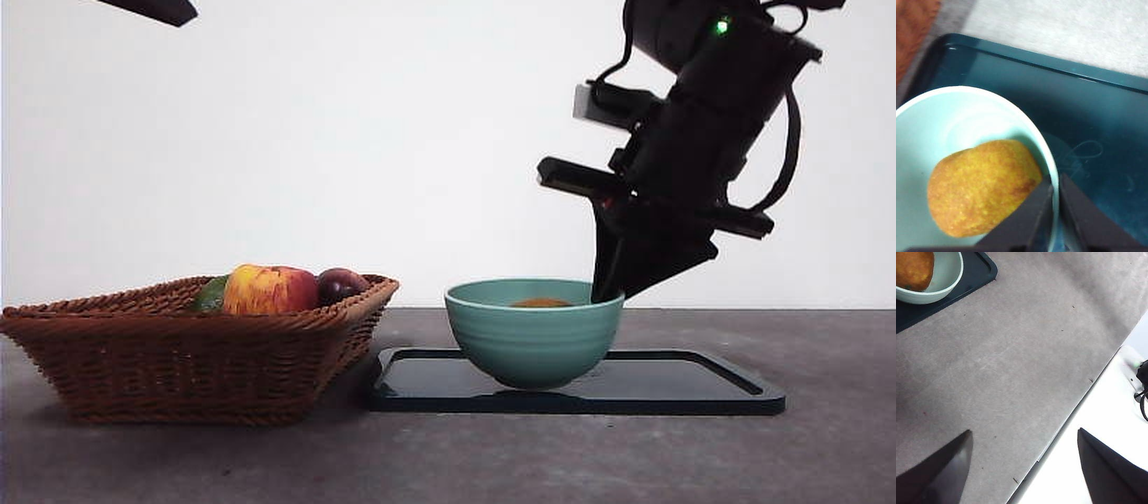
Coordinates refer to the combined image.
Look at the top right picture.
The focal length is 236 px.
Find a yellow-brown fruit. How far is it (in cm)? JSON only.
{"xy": [980, 186], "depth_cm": 12.9}
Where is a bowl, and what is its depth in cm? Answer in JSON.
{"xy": [915, 136], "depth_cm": 15.4}
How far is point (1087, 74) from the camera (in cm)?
18.5
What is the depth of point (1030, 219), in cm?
8.0
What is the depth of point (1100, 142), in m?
0.174
